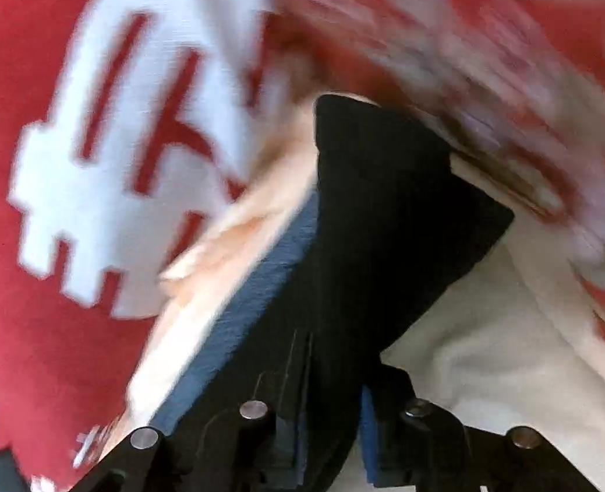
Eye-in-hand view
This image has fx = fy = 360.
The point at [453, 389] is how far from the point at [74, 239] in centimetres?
about 28.2 centimetres
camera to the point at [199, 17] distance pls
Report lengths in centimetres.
about 19.3 centimetres
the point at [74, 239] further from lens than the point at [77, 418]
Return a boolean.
false
